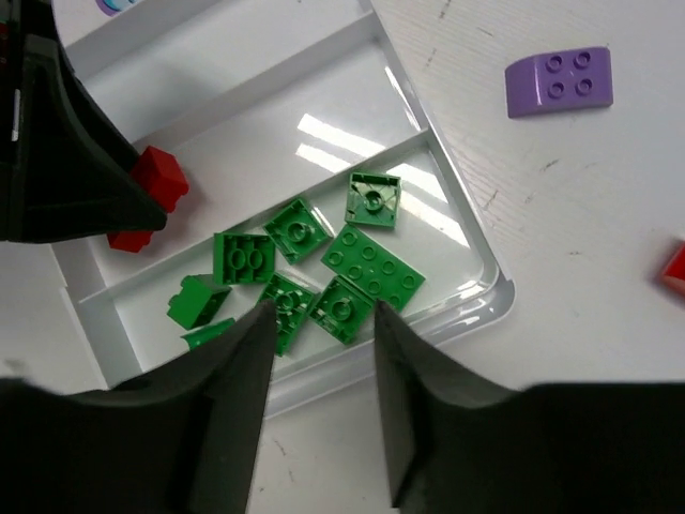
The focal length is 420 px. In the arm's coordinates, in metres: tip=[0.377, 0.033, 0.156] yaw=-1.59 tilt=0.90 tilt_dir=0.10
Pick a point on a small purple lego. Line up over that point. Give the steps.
Small purple lego: pixel (569, 79)
Spot straight below the gripper: (361, 289)
Error right in the image ~ 0.128 m
Error up in the image ~ 0.128 m
Image right, in the arm's axes = (cos(yaw), sin(yaw)) = (cos(-1.59), sin(-1.59)) = (-0.019, -1.000)
Image up, in the arm's axes = (-sin(yaw), cos(yaw)) = (1.000, -0.019)
Move = error right * image right + error up * image up = 0.128 * (-0.019, -1.000) + 0.128 * (1.000, -0.019) = (0.126, -0.130) m
Goal = tip + move = (0.377, 0.033) + (0.126, -0.130) = (0.503, -0.097) m
Distance to move = sqrt(0.126**2 + (-0.130)**2) = 0.181 m
Lined up before moving (within 0.02 m)? 0.181 >= 0.02, so no
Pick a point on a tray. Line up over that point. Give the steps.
Tray: pixel (270, 107)
Spot straight below the gripper: (361, 289)
Error right in the image ~ -0.066 m
Error up in the image ~ 0.126 m
Image right, in the arm's axes = (cos(yaw), sin(yaw)) = (cos(-1.59), sin(-1.59)) = (-0.019, -1.000)
Image up, in the arm's axes = (-sin(yaw), cos(yaw)) = (1.000, -0.019)
Move = error right * image right + error up * image up = -0.066 * (-0.019, -1.000) + 0.126 * (1.000, -0.019) = (0.127, 0.064) m
Goal = tip + move = (0.377, 0.033) + (0.127, 0.064) = (0.504, 0.097) m
Distance to move = sqrt(0.127**2 + 0.064**2) = 0.142 m
Lined up before moving (within 0.02 m)? 0.142 >= 0.02, so no
